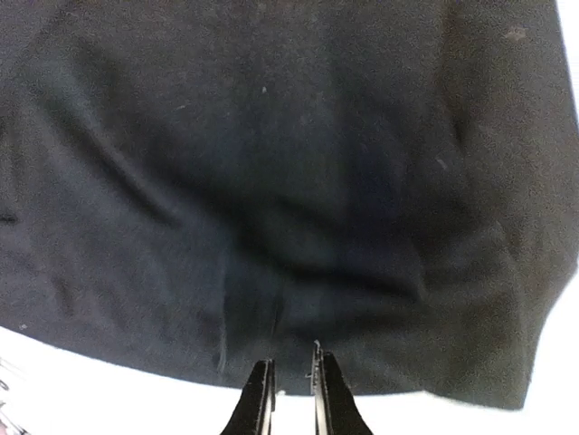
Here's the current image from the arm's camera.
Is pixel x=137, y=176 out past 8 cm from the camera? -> yes
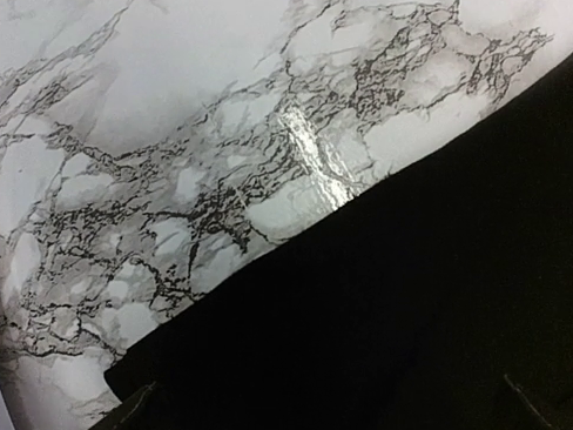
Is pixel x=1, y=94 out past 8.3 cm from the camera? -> yes
